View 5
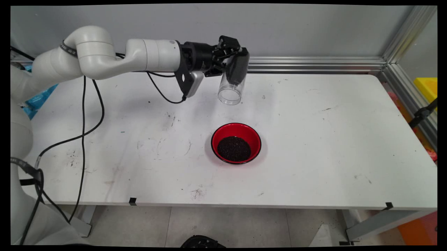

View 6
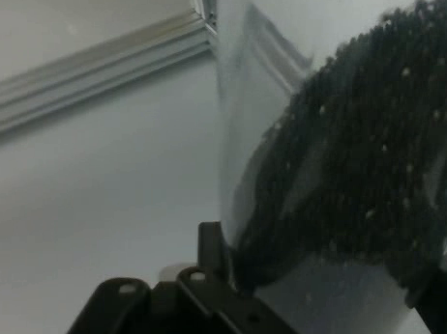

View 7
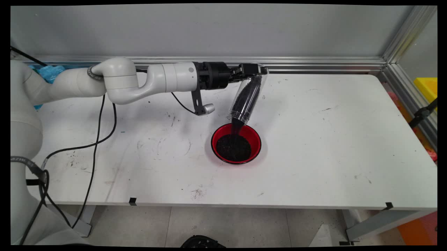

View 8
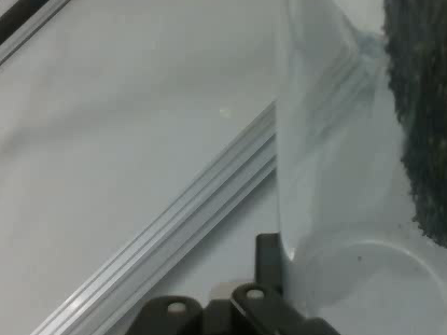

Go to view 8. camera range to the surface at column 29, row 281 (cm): 121.4
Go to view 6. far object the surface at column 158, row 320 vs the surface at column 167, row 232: surface at column 167, row 232
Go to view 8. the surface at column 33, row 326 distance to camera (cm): 113.6
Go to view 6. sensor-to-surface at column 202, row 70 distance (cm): 99.0
